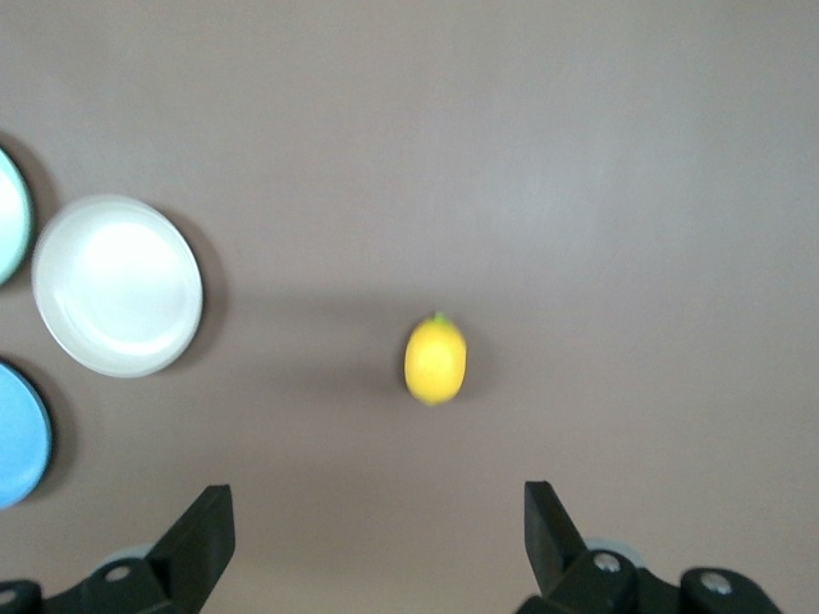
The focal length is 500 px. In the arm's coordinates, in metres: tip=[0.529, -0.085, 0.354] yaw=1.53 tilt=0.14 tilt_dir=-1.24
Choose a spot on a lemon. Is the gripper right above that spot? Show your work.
Lemon: at (437, 346)
Where the gripper would land: (444, 308)
Offset right in the image ~ -0.003 m
Offset up in the image ~ -0.025 m
Image right, in the arm's axes = (cos(yaw), sin(yaw)) = (cos(1.53), sin(1.53)) = (0.041, 0.999)
Image up, in the arm's axes = (-sin(yaw), cos(yaw)) = (-0.999, 0.041)
Move = offset right * image right + offset up * image up = -0.003 * (0.041, 0.999) + (-0.025) * (-0.999, 0.041) = (0.025, -0.004) m
New position = tip + move = (0.529, -0.085) + (0.025, -0.004) = (0.554, -0.089) m
Length of the move = sqrt(0.025**2 + (-0.004)**2) = 0.025 m
Lined up (within 0.02 m)? 0.025 >= 0.02, so no
